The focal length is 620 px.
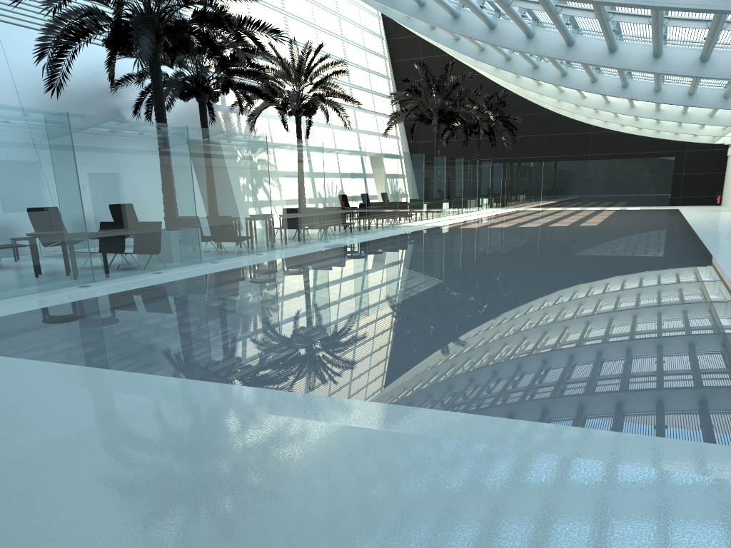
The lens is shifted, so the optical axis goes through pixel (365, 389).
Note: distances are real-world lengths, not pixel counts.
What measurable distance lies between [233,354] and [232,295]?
362 cm

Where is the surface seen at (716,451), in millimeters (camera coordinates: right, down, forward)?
(1963, 344, 3482)

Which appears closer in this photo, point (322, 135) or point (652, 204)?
point (322, 135)

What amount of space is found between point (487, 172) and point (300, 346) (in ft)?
101

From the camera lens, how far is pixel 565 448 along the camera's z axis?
3.53 m

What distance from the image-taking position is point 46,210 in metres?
9.53

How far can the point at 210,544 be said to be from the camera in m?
2.62

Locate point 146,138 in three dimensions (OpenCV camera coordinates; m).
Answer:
(-3.95, -4.54, 11.23)

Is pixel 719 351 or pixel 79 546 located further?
pixel 719 351

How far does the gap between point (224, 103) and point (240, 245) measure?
12662 mm

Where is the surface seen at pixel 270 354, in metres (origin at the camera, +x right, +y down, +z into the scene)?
(-0.88, -0.33, 5.81)

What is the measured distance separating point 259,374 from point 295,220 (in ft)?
38.8

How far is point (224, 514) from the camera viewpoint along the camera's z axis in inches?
112

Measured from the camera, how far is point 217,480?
10.5ft

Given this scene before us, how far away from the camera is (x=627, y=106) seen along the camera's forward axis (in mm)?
24653

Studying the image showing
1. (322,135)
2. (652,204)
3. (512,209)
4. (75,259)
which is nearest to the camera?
(75,259)

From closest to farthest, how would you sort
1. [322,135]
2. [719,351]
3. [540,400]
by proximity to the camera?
1. [540,400]
2. [719,351]
3. [322,135]

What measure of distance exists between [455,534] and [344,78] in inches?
1399

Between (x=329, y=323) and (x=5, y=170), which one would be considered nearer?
(x=329, y=323)

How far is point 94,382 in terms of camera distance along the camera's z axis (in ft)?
16.4

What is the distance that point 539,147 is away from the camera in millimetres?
37985

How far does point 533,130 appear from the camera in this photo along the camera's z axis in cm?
3785

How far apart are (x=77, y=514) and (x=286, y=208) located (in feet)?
45.5
